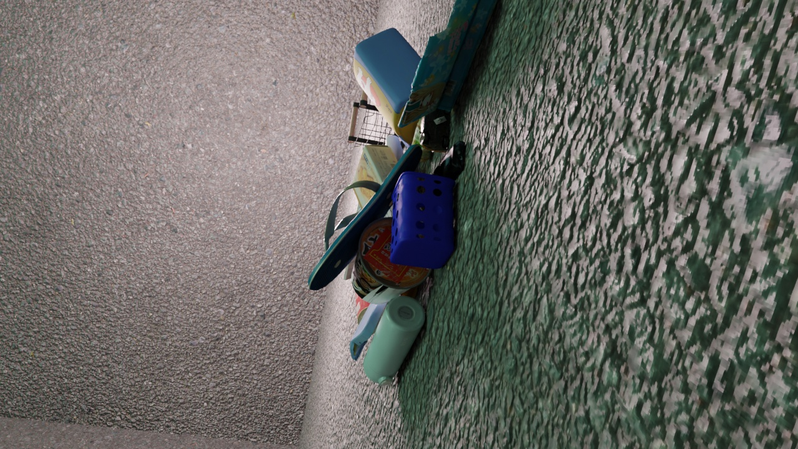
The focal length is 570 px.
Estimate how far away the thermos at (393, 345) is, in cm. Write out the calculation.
Opposite edges: (412, 298), (374, 382)
Physical span across the line of sight ≈ 15.6 cm
Span in the image = √((412 - 374)² + (382 - 298)²) = 92 px
Distance from the camera = focal length × physical span / span in the image = 570 × 15.6 / 92 = 96.7 cm
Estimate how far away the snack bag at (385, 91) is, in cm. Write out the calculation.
Opposite edges: (355, 47), (416, 123)
Physical span across the line of sight ≈ 19.3 cm
Span in the image = √((416 - 355)² + (123 - 47)²) = 97 px
Distance from the camera = focal length × physical span / span in the image = 570 × 19.3 / 97 = 113.4 cm
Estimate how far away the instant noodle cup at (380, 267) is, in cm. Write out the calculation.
Opposite edges: (369, 224), (415, 287)
Physical span across the line of sight ≈ 12.7 cm
Span in the image = √((415 - 369)² + (287 - 224)²) = 78 px
Distance from the camera = focal length × physical span / span in the image = 570 × 12.7 / 78 = 92.8 cm
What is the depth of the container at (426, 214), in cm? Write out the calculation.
Opposite edges: (424, 173), (422, 268)
Physical span across the line of sight ≈ 13.9 cm
Span in the image = √((424 - 422)² + (268 - 173)²) = 95 px
Distance from the camera = focal length × physical span / span in the image = 570 × 13.9 / 95 = 83.4 cm
